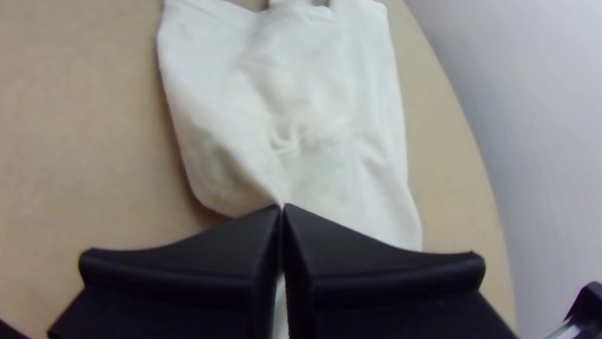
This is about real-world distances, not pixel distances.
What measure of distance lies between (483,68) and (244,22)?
0.618 meters

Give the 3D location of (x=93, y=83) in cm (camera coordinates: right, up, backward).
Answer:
(-11.3, 4.4, -12.2)

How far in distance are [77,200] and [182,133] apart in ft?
0.204

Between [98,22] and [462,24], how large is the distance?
2.585ft

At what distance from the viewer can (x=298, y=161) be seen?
0.540ft

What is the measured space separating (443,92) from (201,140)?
462 millimetres

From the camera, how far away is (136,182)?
0.402ft

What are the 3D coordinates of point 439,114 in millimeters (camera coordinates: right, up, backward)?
(207, 76, -389)

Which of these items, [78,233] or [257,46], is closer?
[78,233]

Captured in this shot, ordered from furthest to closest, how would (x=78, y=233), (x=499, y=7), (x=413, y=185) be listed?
1. (x=499, y=7)
2. (x=413, y=185)
3. (x=78, y=233)

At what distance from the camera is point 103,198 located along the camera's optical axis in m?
0.110

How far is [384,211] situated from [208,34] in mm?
170

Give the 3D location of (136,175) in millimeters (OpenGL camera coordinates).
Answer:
(-79, -5, -124)

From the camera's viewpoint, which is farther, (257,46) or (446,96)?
(446,96)

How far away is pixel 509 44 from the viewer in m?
0.499

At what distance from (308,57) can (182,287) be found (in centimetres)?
18.5

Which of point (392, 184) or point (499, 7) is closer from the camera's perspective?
point (392, 184)

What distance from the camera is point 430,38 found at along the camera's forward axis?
2.266 ft

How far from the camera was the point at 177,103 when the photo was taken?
0.445 feet

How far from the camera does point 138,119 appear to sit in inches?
5.26

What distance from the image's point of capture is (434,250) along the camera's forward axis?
247 mm

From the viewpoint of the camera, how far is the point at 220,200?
131mm

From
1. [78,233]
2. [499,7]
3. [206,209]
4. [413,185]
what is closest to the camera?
[78,233]
